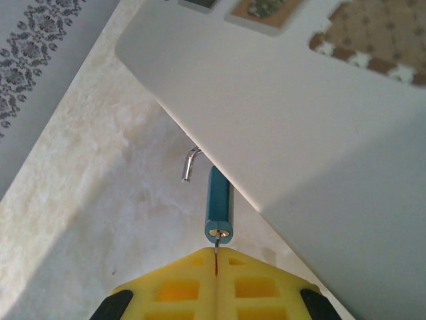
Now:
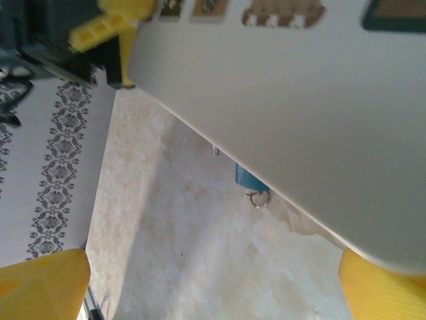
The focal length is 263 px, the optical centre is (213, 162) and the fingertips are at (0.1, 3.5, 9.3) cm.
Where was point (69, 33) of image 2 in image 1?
out of view
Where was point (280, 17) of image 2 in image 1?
[372, 58]
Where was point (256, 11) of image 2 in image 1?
[335, 40]
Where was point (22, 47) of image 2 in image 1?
out of view
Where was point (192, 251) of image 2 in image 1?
[128, 272]
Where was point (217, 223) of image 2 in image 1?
[170, 248]
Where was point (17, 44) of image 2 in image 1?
out of view
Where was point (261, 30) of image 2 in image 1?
[338, 64]
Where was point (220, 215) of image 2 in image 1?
[176, 241]
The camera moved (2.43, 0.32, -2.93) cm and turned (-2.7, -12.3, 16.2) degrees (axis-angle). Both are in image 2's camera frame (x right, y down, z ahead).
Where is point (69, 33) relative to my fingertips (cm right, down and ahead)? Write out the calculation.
Same point in image 1: out of view, so can't triangulate
Depth ≈ 16.1 cm
Right of the camera ≈ -8.9 cm
Down from the camera ≈ -8.1 cm
Offset = (right, down, depth) - fingertips = (-8.9, -8.1, 16.1) - (0.1, 3.5, 9.3) = (-9.0, -11.6, 6.8) cm
Would the fingertips close on that exact spot? no
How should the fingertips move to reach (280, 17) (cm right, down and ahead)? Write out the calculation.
Same point in image 1: (372, 58)
Lens distortion: small
With the camera's turn undone = (372, 58) rotated by (2.7, 12.3, -16.2) degrees = (420, -32)
Disparity in x = 420 - 280 = 140 px
Pixels from centre = 420 - 213 = 207 px
Depth = (focal length × move right - pixels from centre × move ahead) / disparity = (263 × 2.43 - 207 × (-2.93)) / 140 = (639.09 - (-606.51)) / 140 = 1245.6 / 140 = 8.9 cm
Right of the camera = (x - centre x) × depth / focal length = (280 - 213) × 8.9 / 263 = 2.3 cm
Down from the camera = (y - centre y) × depth / focal length = (17 - 162) × 8.9 / 263 = -4.9 cm
Offset = (right, down, depth) - fingertips = (2.3, -4.9, 8.9) - (0.1, 3.5, 9.3) = (2.2, -8.4, -0.4) cm
Would the fingertips close on that exact spot? no
